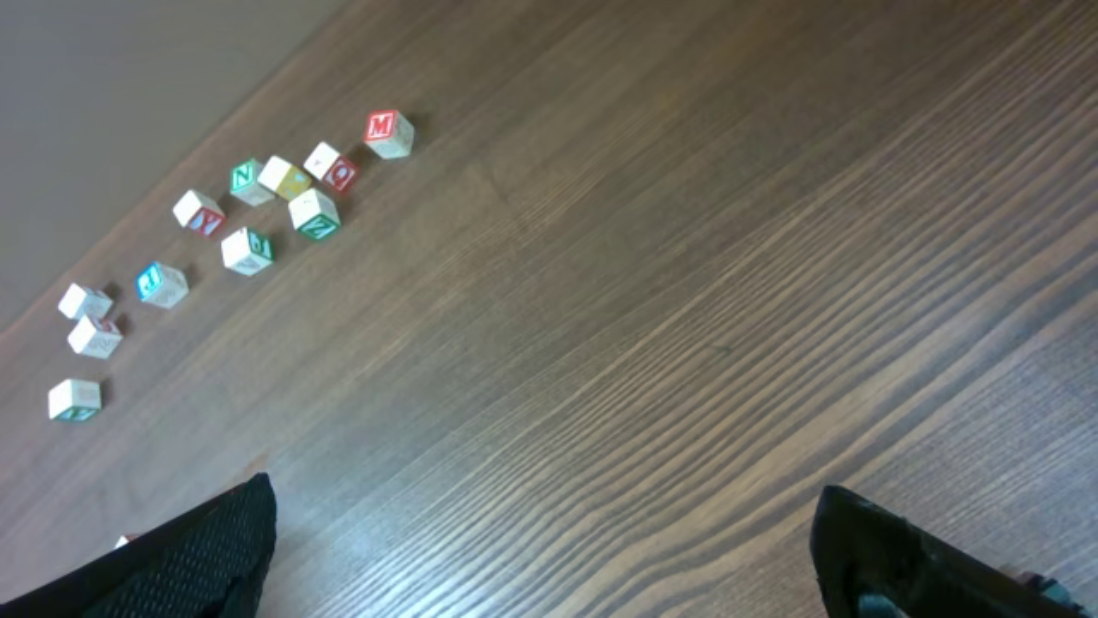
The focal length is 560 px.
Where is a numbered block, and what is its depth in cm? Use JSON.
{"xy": [390, 131], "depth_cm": 49.5}
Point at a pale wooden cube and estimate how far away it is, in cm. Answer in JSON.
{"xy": [86, 301], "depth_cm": 57.8}
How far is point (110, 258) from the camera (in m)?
0.624
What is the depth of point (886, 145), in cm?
37.3
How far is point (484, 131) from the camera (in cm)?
49.5
